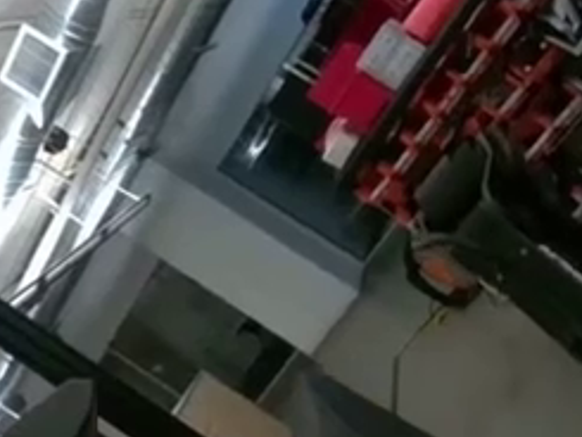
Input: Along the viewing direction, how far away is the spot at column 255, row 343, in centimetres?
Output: Approximately 564.4 centimetres.
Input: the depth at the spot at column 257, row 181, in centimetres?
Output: Approximately 566.0 centimetres.
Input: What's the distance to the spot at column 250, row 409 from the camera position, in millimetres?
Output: Approximately 4706 millimetres.
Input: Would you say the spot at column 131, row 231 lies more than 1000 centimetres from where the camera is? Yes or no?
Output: No.
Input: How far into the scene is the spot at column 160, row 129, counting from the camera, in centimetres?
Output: Approximately 560.4 centimetres.
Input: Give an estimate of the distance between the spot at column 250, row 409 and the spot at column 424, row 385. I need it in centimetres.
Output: Approximately 103.1 centimetres.
